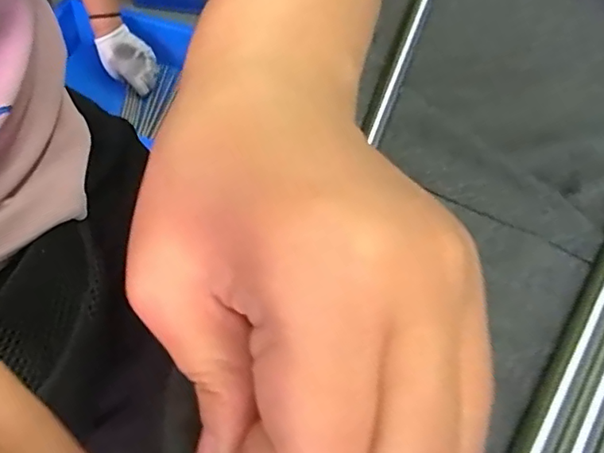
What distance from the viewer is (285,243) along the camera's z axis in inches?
3.80

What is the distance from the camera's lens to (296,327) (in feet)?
0.310

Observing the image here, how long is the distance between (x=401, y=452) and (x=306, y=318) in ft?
0.093

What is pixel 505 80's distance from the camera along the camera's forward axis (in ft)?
0.722

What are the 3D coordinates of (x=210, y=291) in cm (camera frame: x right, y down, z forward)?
(-2.1, 1.5, 12.3)

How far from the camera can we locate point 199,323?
4.86 inches

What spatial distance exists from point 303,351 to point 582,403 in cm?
9.3

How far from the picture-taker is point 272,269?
9.6 centimetres

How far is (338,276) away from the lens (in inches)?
3.74

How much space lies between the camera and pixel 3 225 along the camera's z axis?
0.259 m

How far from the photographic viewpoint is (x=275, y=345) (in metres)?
0.098

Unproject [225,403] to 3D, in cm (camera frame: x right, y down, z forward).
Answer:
(-1.8, 4.0, 12.3)

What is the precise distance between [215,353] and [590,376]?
98mm

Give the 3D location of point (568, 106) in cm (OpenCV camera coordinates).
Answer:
(8.9, -4.1, 21.3)

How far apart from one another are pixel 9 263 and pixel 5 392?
0.147 m

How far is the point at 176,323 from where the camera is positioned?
4.86 inches
